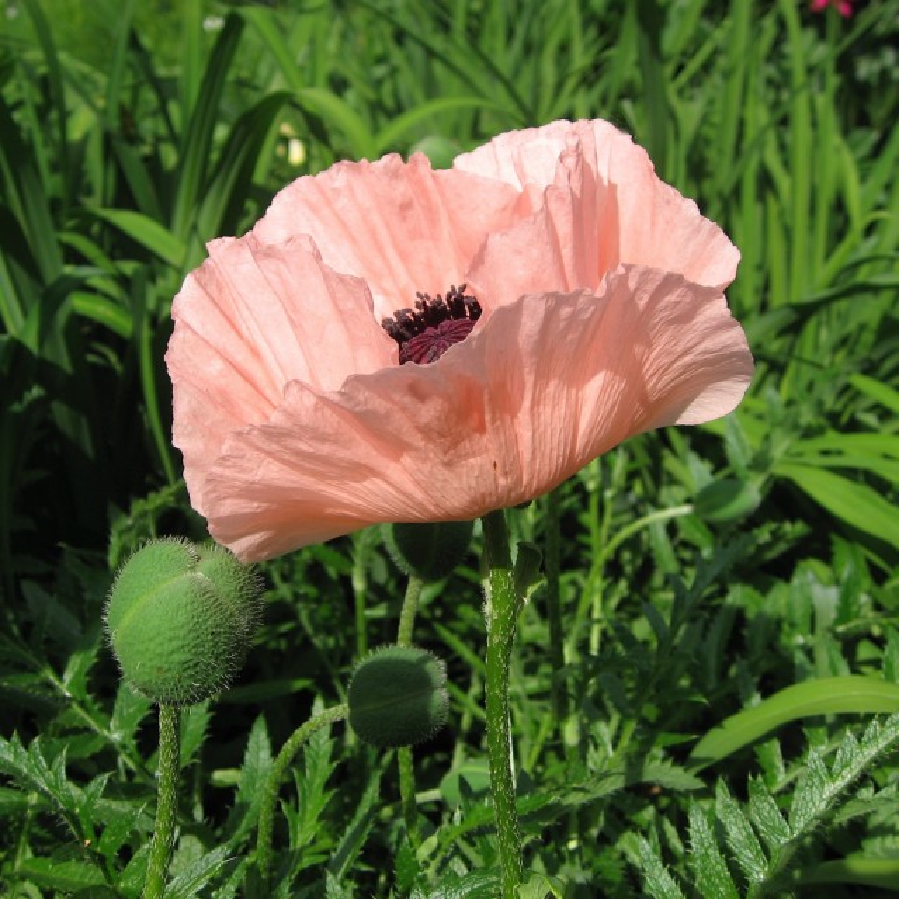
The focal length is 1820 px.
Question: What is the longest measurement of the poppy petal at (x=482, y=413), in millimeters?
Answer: 107

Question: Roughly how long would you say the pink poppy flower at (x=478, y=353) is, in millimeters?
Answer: 115

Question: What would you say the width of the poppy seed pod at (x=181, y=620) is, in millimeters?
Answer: 31

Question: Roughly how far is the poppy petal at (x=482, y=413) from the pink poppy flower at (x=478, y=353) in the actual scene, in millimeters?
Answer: 15

